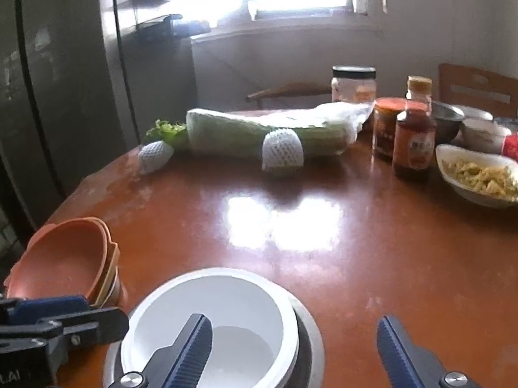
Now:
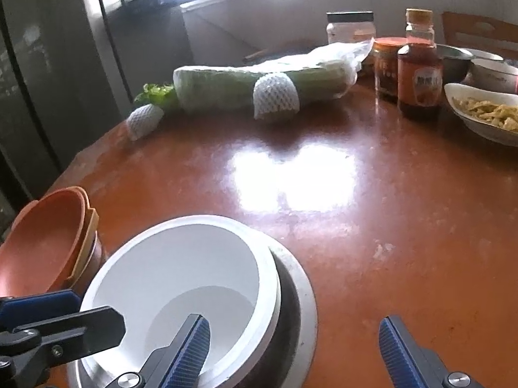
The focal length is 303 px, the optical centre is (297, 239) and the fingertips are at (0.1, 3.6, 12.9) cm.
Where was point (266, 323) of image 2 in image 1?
[288, 364]
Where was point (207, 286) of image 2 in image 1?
[230, 327]
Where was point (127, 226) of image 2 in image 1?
[142, 261]
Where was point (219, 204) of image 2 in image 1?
[231, 251]
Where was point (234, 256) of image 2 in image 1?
[258, 304]
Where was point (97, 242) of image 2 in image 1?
[117, 276]
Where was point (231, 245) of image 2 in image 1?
[257, 296]
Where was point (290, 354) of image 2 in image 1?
[302, 387]
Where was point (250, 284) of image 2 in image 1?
[273, 330]
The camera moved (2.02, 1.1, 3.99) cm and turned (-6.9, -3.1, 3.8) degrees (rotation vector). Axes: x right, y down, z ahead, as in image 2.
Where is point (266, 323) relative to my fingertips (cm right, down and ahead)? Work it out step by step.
Same point in image 1: (288, 364)
Lens distortion: small
With the camera's turn undone = (288, 364) rotated by (6.9, 3.1, -3.8) degrees = (311, 323)
Disparity in x = 311 - 266 = 45 px
Pixels from centre = 311 - 297 = 14 px
Depth = (focal length * move right - pixels from centre * move ahead) / disparity = (303 * 2.02 - 14 * 3.99) / 45 = (612.06 - 55.86) / 45 = 556.2 / 45 = 12.4 cm
Right of the camera = (x - centre x) * depth / focal length = (266 - 297) * 12.4 / 303 = -1.3 cm
Down from the camera = (y - centre y) * depth / focal length = (323 - 239) * 12.4 / 303 = 3.4 cm
From the fingertips = (right, down, depth) - fingertips = (-1.3, 3.4, 12.4) - (0.1, 3.6, 12.9) = (-1.4, -0.2, -0.5) cm
Would closing now pinch that exact spot? yes
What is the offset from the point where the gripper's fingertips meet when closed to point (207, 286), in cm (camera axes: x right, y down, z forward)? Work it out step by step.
Same point in image 1: (230, 327)
Lens distortion: small
With the camera's turn undone = (230, 327) rotated by (6.9, 3.1, -3.8) degrees = (253, 291)
Disparity in x = 253 - 207 = 46 px
Pixels from centre = 253 - 297 = -44 px
Depth = (focal length * move right - pixels from centre * move ahead) / disparity = (303 * 2.02 - (-44) * 3.99) / 46 = (612.06 - (-175.56)) / 46 = 787.62 / 46 = 17.1 cm
Right of the camera ≈ -5.3 cm
Down from the camera ≈ 2.8 cm
From the fingertips = (right, down, depth) - fingertips = (-5.3, 2.8, 17.1) - (0.1, 3.6, 12.9) = (-5.4, -0.8, 4.2) cm
Would closing now pinch that exact spot? no
